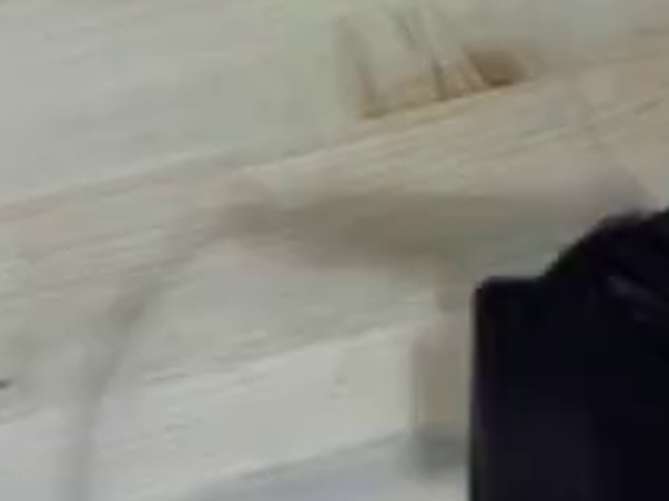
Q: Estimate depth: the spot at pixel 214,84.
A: Seen from the camera, the spot at pixel 214,84 lies at a depth of 20 inches.
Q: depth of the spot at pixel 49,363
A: Looking through the camera, the spot at pixel 49,363 is about 20 inches away.
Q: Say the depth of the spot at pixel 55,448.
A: The spot at pixel 55,448 has a depth from the camera of 20 inches.
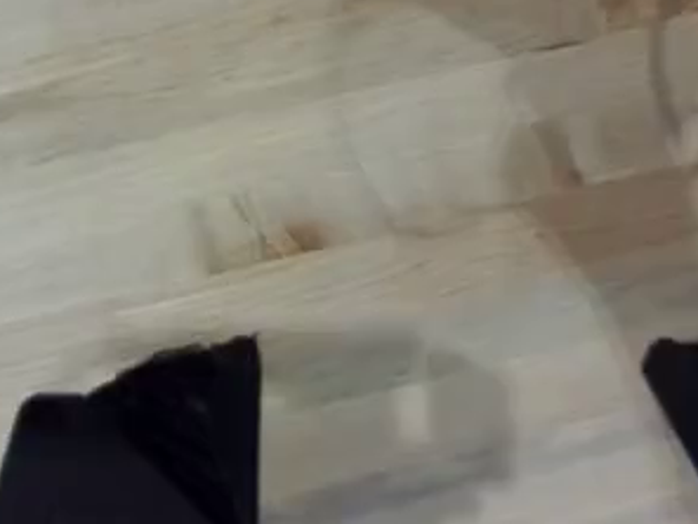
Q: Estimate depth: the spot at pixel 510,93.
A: Seen from the camera, the spot at pixel 510,93 lies at a depth of 22 inches.
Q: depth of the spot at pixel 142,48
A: Looking through the camera, the spot at pixel 142,48 is about 21 inches away.
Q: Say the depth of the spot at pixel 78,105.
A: The spot at pixel 78,105 has a depth from the camera of 20 inches.
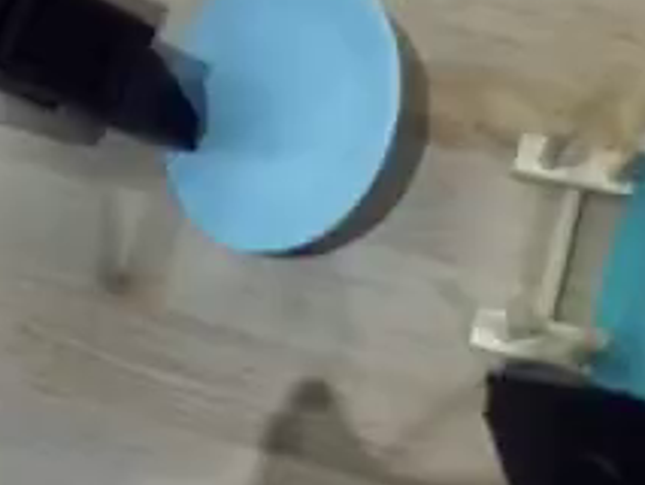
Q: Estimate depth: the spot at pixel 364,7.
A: Seen from the camera, the spot at pixel 364,7 lies at a depth of 17 inches.
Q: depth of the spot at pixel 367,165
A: Looking through the camera, the spot at pixel 367,165 is about 17 inches away.
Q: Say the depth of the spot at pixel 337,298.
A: The spot at pixel 337,298 has a depth from the camera of 18 inches.
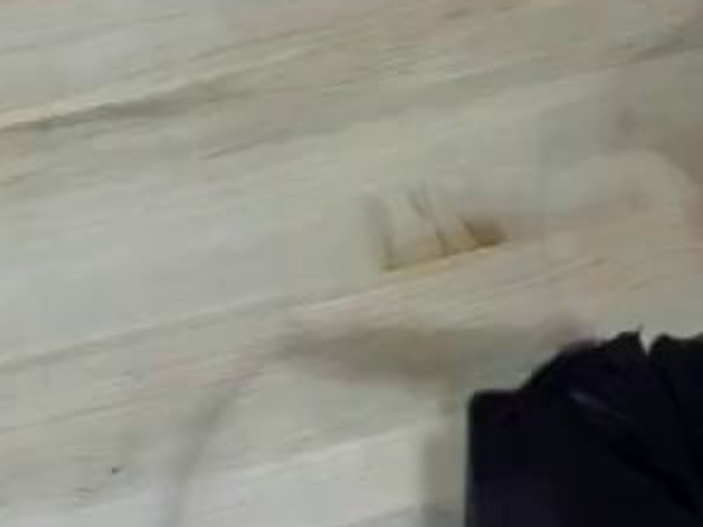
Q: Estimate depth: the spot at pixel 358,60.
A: Seen from the camera, the spot at pixel 358,60 lies at a depth of 21 inches.
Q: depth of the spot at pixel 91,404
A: Looking through the camera, the spot at pixel 91,404 is about 20 inches away.
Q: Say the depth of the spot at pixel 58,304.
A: The spot at pixel 58,304 has a depth from the camera of 21 inches.
